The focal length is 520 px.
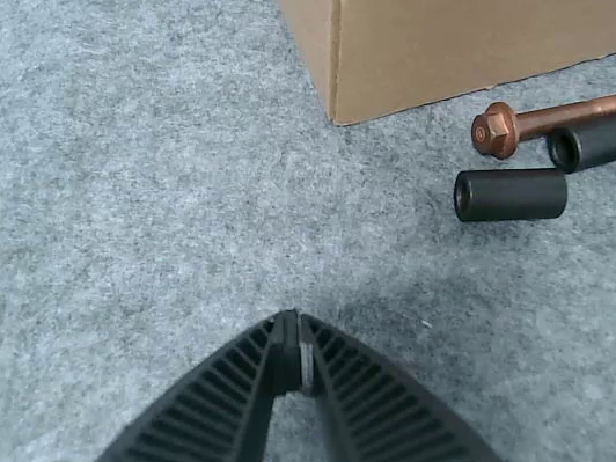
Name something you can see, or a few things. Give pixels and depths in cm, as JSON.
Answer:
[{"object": "sleeves", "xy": [513, 193], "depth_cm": 17.4}]

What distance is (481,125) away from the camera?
0.626 feet

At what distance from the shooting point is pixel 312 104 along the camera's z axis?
0.208 metres

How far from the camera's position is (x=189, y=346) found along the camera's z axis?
0.169m

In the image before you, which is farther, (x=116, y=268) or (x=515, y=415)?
(x=116, y=268)

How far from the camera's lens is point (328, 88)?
0.186 m

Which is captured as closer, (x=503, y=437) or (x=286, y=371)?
(x=286, y=371)

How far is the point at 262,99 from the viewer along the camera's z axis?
21.0 cm

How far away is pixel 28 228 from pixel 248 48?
110 millimetres

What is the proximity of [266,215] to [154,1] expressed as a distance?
0.115m

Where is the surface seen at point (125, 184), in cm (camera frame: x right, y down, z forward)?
(-6.6, -1.7, 19.3)

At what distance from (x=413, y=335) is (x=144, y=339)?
87mm

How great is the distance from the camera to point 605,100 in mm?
198

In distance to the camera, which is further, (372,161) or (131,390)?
(372,161)

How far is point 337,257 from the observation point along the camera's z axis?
0.596 ft

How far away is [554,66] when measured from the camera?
0.211 m

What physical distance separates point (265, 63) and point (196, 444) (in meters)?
0.168

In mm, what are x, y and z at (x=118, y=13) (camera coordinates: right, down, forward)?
(-80, -93, 228)
